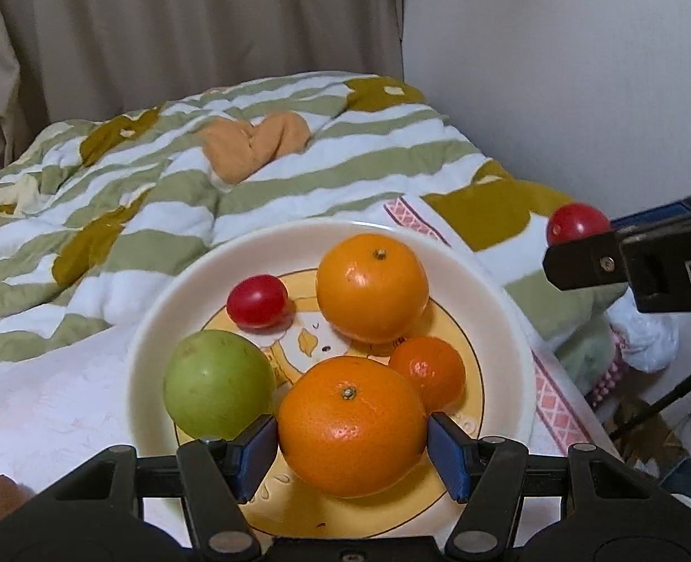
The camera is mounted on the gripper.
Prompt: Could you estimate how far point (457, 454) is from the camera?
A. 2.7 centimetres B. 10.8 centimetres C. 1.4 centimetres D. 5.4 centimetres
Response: B

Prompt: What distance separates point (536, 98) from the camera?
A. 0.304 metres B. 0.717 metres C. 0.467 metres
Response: B

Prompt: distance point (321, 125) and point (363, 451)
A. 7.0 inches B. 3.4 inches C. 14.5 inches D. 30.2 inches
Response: D

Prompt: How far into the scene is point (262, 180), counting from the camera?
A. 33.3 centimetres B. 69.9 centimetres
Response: B

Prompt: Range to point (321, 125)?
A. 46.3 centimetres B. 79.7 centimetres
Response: B

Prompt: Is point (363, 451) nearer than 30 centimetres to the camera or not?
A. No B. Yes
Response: B

